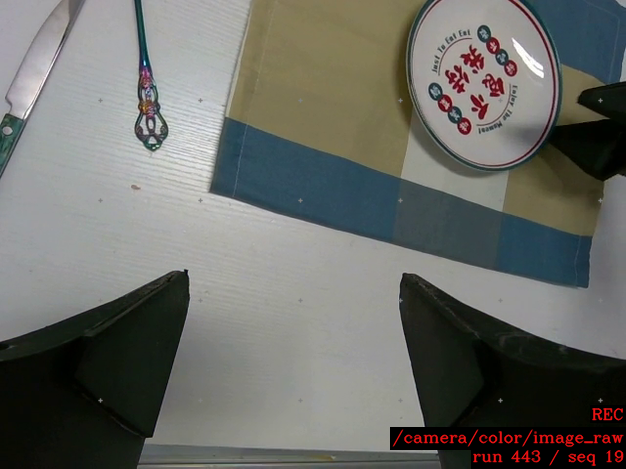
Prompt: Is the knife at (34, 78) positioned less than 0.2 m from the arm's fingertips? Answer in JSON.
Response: {"answer": false}

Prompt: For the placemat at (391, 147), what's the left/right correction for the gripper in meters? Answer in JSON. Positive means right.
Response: {"right_m": 0.090}

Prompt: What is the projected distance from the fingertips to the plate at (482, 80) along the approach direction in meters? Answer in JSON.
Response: {"answer_m": 0.318}

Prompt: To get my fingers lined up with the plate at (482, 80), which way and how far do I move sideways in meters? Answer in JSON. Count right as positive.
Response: {"right_m": 0.197}

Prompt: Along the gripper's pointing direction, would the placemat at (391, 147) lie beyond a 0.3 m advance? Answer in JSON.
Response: {"answer": false}

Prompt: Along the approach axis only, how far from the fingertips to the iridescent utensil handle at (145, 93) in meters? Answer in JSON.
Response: {"answer_m": 0.205}

